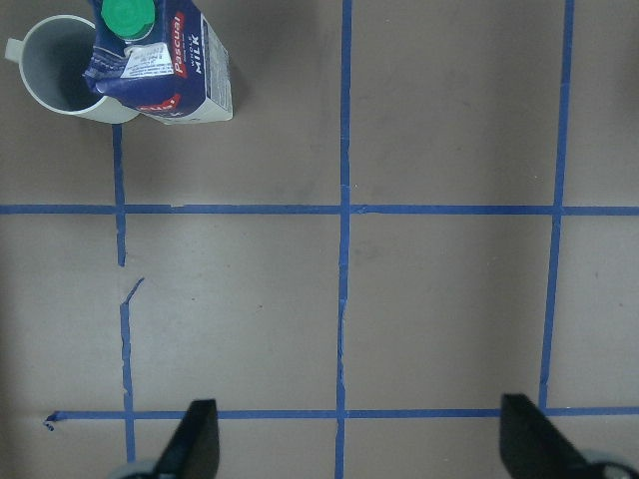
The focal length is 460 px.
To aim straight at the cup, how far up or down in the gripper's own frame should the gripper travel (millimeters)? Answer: up by 198 mm
